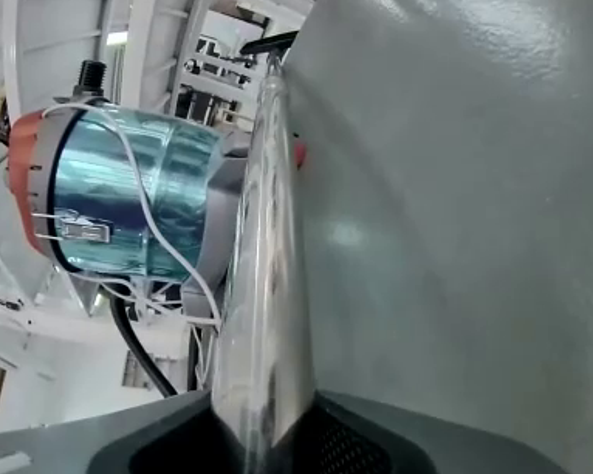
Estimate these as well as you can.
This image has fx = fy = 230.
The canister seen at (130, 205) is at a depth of 26 cm.
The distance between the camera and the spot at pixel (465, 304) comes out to 10 cm.
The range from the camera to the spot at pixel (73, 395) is 249 cm.
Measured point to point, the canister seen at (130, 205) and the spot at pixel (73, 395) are 528 cm apart.
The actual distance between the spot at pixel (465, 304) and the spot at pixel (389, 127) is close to 14 cm.
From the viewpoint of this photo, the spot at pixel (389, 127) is 18 cm away.
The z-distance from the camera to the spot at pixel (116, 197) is 25 cm.
